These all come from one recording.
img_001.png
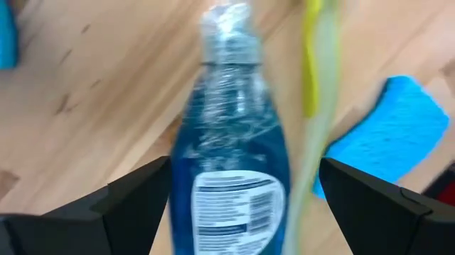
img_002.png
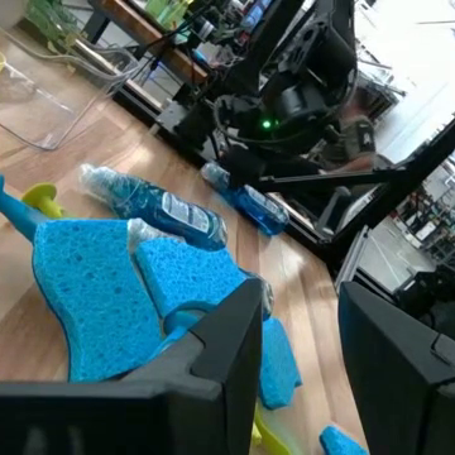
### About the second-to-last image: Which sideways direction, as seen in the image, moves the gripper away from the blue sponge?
left

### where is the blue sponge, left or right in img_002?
left

